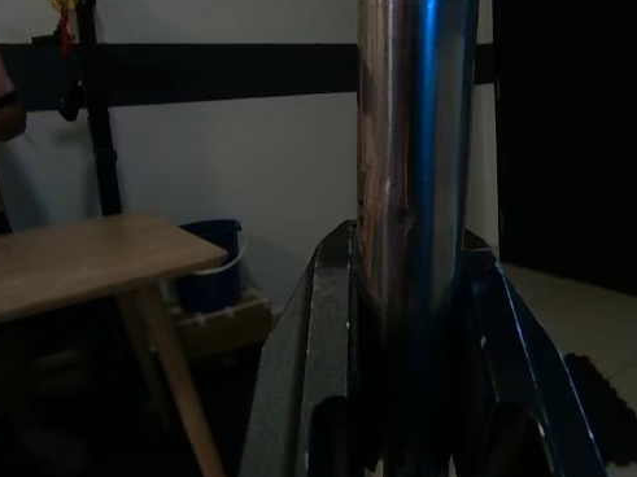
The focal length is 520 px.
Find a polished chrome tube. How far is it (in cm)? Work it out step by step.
Location: (413, 239)
Opposite edges: (359, 176), (466, 178)
Size in pixels = √((466 − 359)² + (178 − 176)²) = 107 px
Actual size ≈ 1.5 cm
Depth = focal length × actual size / size in pixels = 520 × 1.5 / 107 = 7.3 cm
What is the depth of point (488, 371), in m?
0.064
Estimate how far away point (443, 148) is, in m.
0.068
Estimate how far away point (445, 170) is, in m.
0.068
